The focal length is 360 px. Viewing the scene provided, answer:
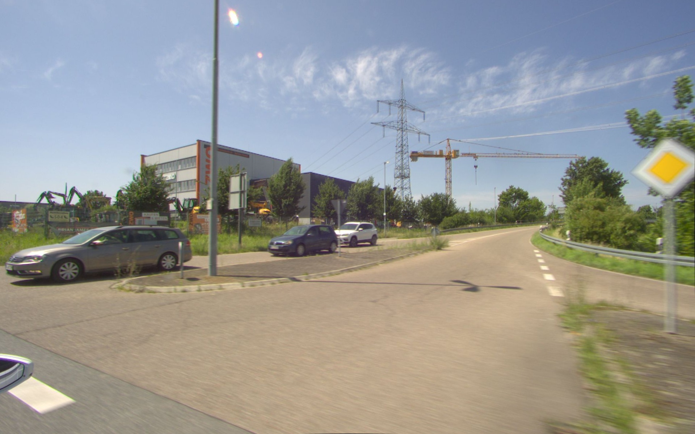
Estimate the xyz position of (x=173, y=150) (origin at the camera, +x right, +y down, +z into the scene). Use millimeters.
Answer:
(-29057, -11729, 59136)

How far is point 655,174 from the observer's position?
4952 mm

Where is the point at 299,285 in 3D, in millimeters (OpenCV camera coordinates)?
(-1264, 1552, 9229)

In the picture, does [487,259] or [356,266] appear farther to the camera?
[487,259]

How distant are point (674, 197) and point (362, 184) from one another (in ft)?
155

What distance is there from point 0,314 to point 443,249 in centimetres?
2062

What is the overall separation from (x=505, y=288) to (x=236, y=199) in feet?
51.3

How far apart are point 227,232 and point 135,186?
26.3 feet

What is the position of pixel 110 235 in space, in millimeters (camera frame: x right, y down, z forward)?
(-7470, 378, 11168)

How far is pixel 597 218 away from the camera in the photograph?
28.7m

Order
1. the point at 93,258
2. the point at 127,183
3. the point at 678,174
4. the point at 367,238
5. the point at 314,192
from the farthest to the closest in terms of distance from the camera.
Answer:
the point at 314,192, the point at 127,183, the point at 367,238, the point at 93,258, the point at 678,174

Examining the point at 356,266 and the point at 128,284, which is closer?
the point at 128,284

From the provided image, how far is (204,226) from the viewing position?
29572 mm

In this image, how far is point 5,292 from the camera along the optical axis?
7847mm

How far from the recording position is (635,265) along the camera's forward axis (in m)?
13.6

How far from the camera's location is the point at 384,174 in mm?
39213

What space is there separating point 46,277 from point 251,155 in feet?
185

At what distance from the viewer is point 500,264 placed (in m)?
15.3

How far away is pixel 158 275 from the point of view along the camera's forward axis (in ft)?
32.7

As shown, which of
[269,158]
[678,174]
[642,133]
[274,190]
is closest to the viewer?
[678,174]

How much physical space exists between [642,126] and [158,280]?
63.4ft

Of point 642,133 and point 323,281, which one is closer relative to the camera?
point 323,281

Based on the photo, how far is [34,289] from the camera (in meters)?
8.15
